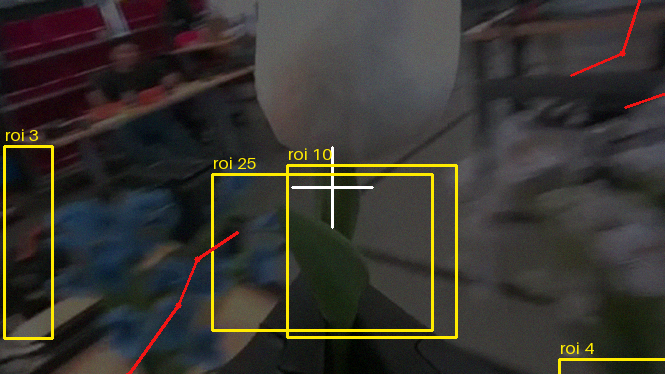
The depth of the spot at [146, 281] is thirteen inches.
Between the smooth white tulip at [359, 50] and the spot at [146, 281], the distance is eleven inches.
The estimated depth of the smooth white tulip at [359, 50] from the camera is three inches.
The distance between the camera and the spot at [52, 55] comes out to one hundred forty-eight inches.
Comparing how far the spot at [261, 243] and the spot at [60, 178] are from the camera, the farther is the spot at [60, 178].
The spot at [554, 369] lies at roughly sixty inches from the camera.
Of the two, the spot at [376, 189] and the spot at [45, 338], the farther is the spot at [376, 189].
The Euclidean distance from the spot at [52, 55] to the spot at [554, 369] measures one hundred sixty-five inches.
